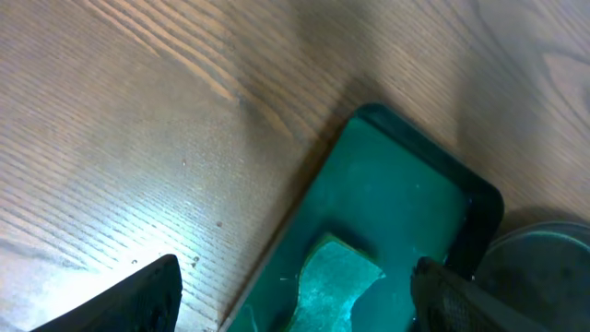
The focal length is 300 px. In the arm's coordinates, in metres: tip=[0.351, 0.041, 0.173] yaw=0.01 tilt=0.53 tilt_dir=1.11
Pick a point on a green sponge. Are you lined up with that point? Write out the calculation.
Green sponge: pixel (336, 276)
Where the gripper would land: (242, 205)
Error right in the image ≈ 0.080 m
Error up in the image ≈ -0.060 m
Image right, in the arm's axes = (cos(yaw), sin(yaw)) = (cos(0.01), sin(0.01)) = (1.000, 0.010)
Image up, in the arm's axes = (-sin(yaw), cos(yaw)) = (-0.010, 1.000)
Move = error right × image right + error up × image up = 0.080 × (1.000, 0.010) + (-0.060) × (-0.010, 1.000) = (0.081, -0.059) m
Target = tip + move = (0.351, 0.041) + (0.081, -0.059) = (0.432, -0.018) m
Distance to move = √(0.081² + (-0.059)²) = 0.100 m
Lined up (within 0.02 m)? 0.100 ≥ 0.02, so no
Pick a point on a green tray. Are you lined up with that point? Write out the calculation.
Green tray: pixel (405, 175)
Where the gripper would land: (242, 205)
Error right in the image ≈ 0.166 m
Error up in the image ≈ 0.029 m
Image right, in the arm's axes = (cos(yaw), sin(yaw)) = (cos(0.01), sin(0.01)) = (1.000, 0.010)
Image up, in the arm's axes = (-sin(yaw), cos(yaw)) = (-0.010, 1.000)
Move = error right × image right + error up × image up = 0.166 × (1.000, 0.010) + 0.029 × (-0.010, 1.000) = (0.166, 0.031) m
Target = tip + move = (0.351, 0.041) + (0.166, 0.031) = (0.517, 0.072) m
Distance to move = √(0.166² + 0.031²) = 0.169 m
Lined up (within 0.02 m)? 0.169 ≥ 0.02, so no
